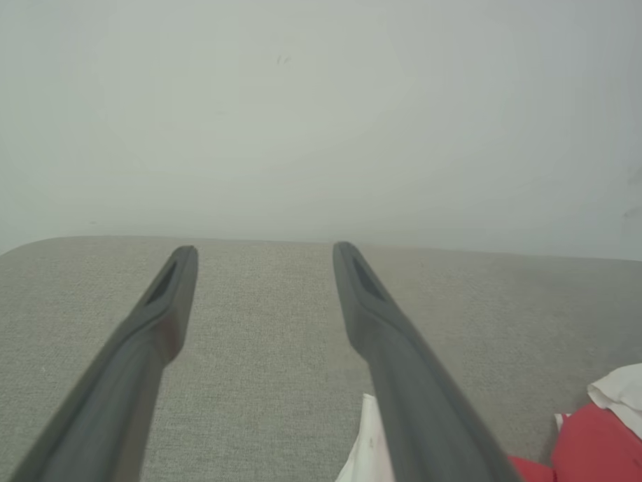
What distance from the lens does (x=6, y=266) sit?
0.40 metres

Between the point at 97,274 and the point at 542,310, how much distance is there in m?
0.53

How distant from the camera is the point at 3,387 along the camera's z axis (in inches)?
9.76

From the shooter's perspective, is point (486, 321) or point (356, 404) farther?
point (486, 321)

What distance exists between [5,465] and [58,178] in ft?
1.88

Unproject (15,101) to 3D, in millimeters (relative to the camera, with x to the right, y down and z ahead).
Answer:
(-543, -250, 530)

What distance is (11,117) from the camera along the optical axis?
1.779 ft

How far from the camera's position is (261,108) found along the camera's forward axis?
58.8cm

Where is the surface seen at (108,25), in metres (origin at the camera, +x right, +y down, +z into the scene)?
(-0.342, -0.350, 0.498)

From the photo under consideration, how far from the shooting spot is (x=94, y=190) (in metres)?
0.63

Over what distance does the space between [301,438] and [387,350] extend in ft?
0.71

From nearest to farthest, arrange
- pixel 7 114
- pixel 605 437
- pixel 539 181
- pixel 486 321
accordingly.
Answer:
pixel 605 437 < pixel 486 321 < pixel 7 114 < pixel 539 181

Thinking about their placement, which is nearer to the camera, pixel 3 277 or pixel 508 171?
pixel 3 277

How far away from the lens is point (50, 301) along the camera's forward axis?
0.34m

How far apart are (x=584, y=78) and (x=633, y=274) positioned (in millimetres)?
345

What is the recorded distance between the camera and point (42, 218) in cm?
64.2

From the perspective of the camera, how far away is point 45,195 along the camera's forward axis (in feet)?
2.03
